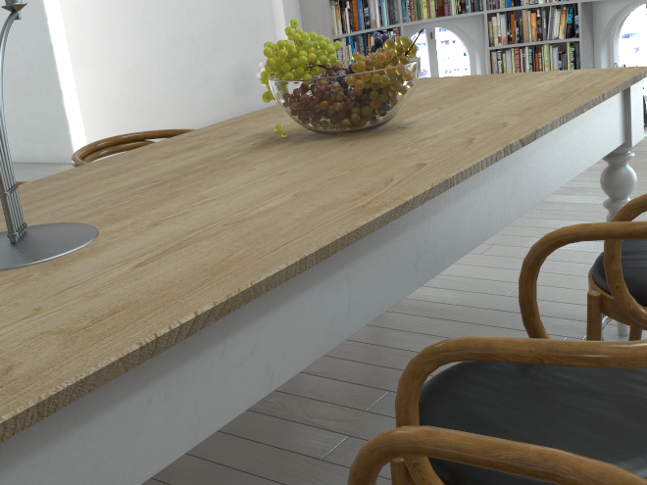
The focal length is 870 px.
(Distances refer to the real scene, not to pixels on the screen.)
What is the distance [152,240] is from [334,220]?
0.96 feet

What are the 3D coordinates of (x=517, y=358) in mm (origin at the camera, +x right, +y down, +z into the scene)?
(235, 141, 1085)

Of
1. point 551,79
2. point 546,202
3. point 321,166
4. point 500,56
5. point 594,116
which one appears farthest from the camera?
point 500,56

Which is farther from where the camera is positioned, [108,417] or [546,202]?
[546,202]

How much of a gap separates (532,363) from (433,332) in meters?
1.82

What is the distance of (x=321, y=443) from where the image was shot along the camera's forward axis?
7.51ft

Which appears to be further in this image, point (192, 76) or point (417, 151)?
point (192, 76)

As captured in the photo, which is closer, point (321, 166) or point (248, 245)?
point (248, 245)

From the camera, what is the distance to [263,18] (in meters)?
8.45

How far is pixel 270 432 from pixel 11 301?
4.31ft

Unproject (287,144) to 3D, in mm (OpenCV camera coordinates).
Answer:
(-85, -231, 2047)

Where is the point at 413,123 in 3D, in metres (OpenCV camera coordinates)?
(0.21, -0.28, 2.10)

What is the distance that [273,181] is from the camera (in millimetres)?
1681

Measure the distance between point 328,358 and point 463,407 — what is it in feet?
4.67

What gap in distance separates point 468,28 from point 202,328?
9092mm

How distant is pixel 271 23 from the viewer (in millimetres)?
8549

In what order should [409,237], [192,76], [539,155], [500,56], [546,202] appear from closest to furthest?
[409,237], [539,155], [546,202], [192,76], [500,56]

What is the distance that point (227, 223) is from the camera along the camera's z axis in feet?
4.66

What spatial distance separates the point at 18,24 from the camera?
681 centimetres

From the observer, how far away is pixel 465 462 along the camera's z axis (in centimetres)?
89

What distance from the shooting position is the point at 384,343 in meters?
2.85

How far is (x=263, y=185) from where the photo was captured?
1659mm

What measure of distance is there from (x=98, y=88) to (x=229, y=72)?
5.29 feet
